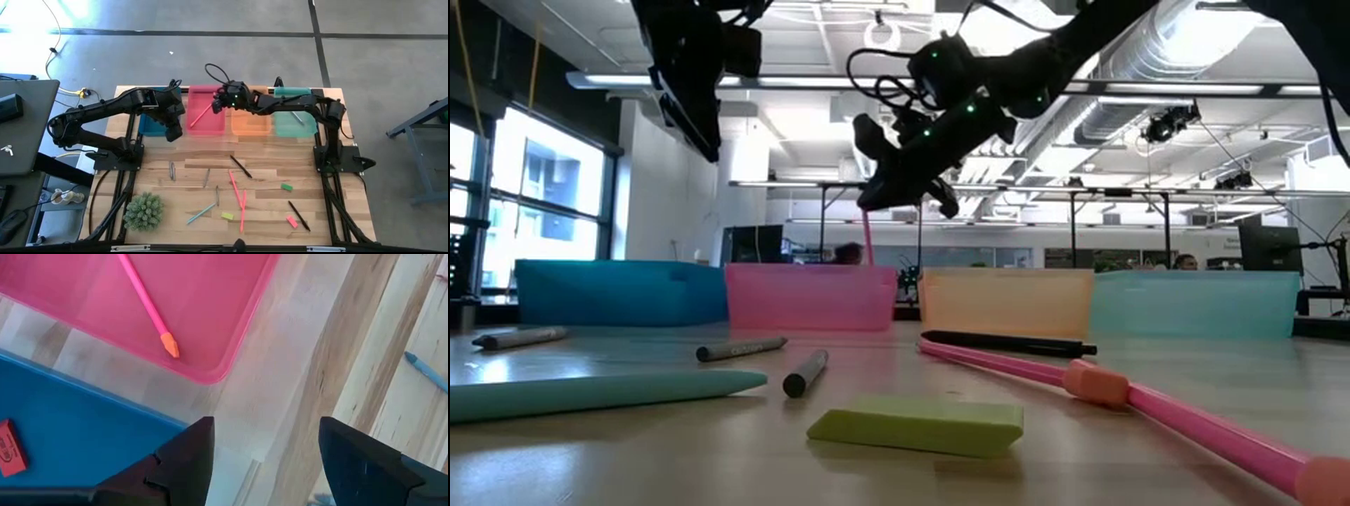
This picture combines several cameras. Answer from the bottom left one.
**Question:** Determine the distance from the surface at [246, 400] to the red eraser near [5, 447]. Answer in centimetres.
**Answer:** approx. 22.4 centimetres

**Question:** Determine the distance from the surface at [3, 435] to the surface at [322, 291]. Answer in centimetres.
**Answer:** approx. 33.2 centimetres

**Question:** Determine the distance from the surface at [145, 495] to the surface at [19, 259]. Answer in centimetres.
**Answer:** approx. 32.7 centimetres

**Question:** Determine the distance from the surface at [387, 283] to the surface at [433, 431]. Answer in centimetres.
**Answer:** approx. 16.3 centimetres

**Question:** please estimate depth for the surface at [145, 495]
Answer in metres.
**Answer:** approx. 0.048 metres

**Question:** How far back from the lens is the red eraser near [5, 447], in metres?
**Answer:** approx. 0.276 metres

